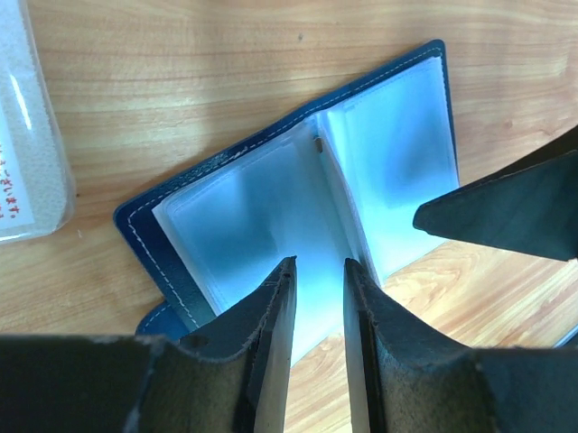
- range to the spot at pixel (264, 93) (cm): 14
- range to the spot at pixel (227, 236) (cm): 15
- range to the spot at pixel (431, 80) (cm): 18
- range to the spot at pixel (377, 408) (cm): 6
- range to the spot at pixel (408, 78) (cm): 17
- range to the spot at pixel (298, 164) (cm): 16
